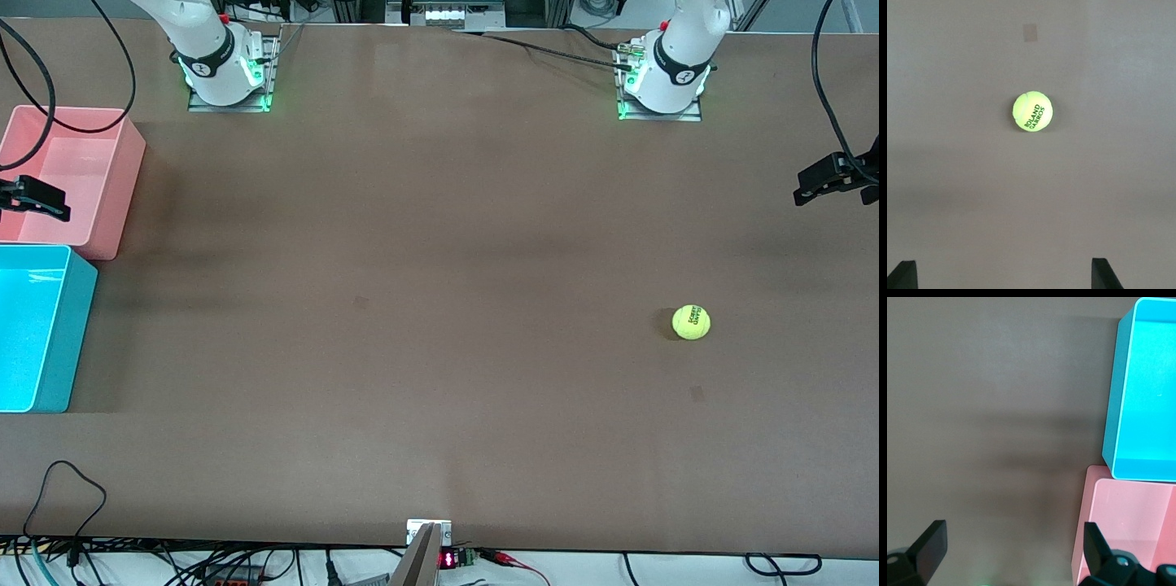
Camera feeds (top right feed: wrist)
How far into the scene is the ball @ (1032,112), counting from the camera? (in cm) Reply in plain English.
The distance from the camera to the ball @ (1032,112) comes out to 48.3cm.
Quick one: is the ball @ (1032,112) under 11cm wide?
Yep
